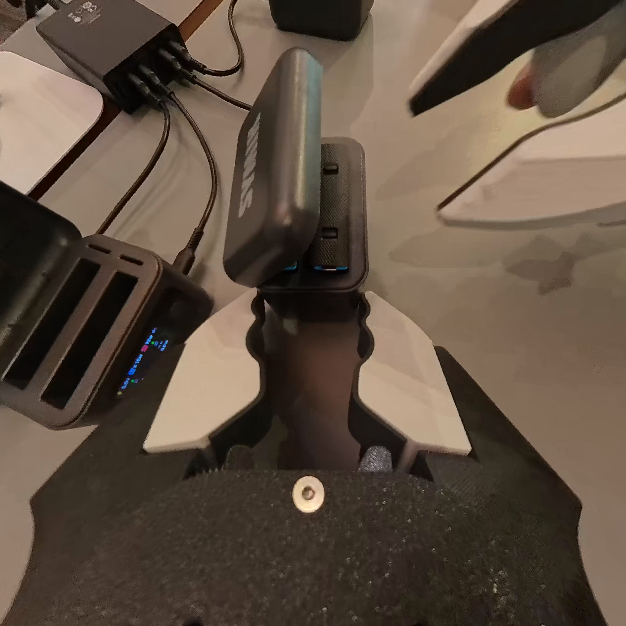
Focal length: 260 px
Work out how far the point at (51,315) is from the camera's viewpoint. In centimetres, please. 11.2
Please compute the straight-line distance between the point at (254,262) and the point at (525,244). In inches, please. 6.1
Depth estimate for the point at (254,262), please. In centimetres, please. 8.0
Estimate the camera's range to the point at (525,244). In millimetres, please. 148
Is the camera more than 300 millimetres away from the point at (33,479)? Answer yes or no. No.
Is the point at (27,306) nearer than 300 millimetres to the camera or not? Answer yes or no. Yes.
